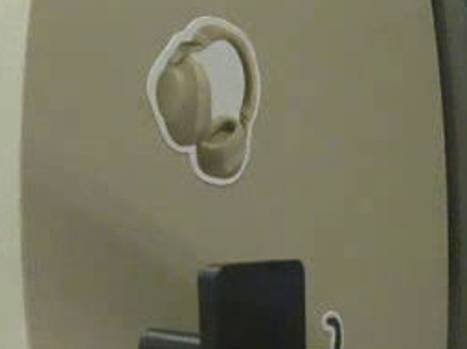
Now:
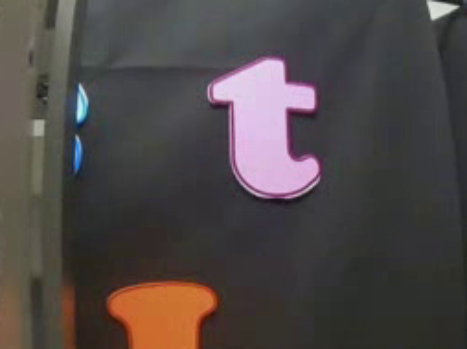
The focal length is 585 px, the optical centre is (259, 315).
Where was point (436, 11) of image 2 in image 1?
out of view
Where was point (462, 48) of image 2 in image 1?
out of view
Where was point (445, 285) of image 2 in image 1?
out of view
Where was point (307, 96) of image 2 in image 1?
out of view
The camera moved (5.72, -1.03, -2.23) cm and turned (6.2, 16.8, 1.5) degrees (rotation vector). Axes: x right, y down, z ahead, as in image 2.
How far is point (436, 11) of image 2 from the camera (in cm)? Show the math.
Same point in image 1: out of view, so can't triangulate
Estimated depth ≈ 33.7 cm
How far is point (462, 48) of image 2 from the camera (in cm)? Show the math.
Same point in image 1: out of view, so can't triangulate
Estimated depth ≈ 32.5 cm
